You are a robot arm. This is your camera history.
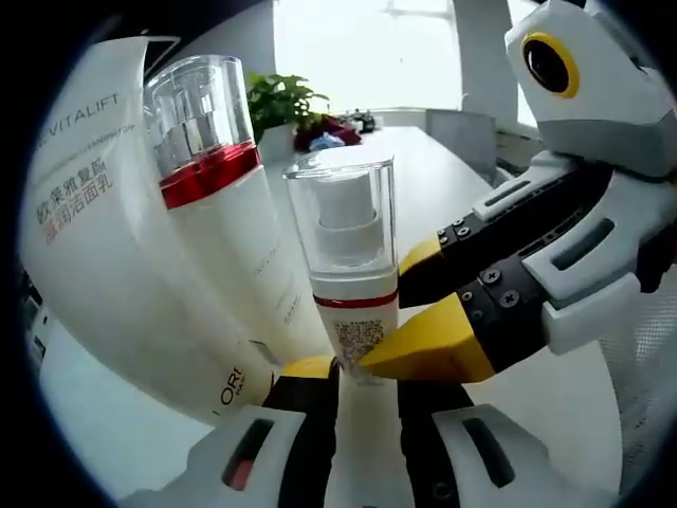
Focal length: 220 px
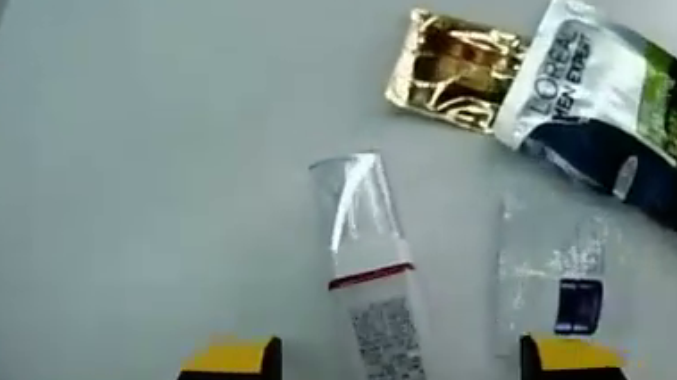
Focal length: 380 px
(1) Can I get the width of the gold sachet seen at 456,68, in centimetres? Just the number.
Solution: 5
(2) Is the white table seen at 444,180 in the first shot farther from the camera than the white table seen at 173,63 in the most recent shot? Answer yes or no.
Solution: yes
